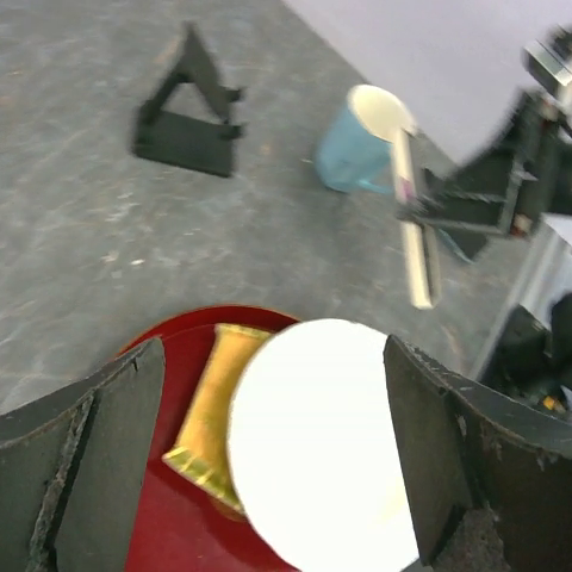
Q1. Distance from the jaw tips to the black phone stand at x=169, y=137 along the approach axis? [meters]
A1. 0.376

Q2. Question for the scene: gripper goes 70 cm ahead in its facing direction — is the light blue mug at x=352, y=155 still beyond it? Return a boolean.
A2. False

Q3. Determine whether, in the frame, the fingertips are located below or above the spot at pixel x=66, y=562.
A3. Above

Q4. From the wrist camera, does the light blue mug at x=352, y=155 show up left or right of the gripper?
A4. right

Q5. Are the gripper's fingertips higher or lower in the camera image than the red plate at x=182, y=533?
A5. Higher

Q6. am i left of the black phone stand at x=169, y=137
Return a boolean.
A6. False

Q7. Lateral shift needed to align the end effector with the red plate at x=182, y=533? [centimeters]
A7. 7.2 to the left

